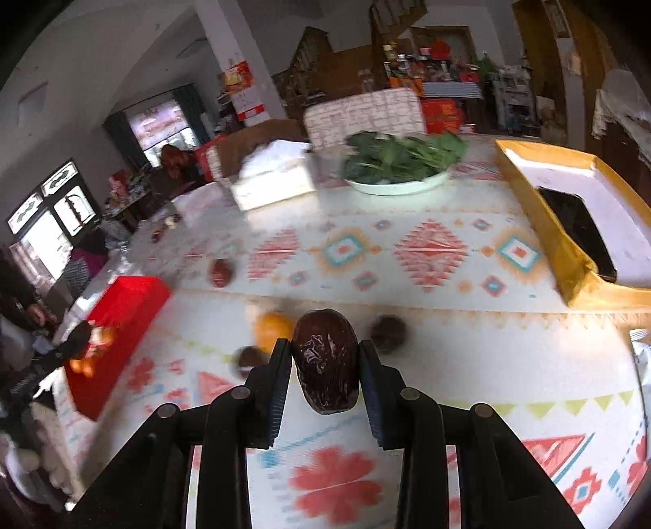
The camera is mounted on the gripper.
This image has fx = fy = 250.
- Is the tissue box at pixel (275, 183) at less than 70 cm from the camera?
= yes
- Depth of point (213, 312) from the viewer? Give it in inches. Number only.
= 10.1
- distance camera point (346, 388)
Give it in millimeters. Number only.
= 101
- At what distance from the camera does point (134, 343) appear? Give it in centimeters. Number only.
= 25.7
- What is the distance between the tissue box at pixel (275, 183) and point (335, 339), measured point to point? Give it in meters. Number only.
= 0.352
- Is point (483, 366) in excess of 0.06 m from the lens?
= yes
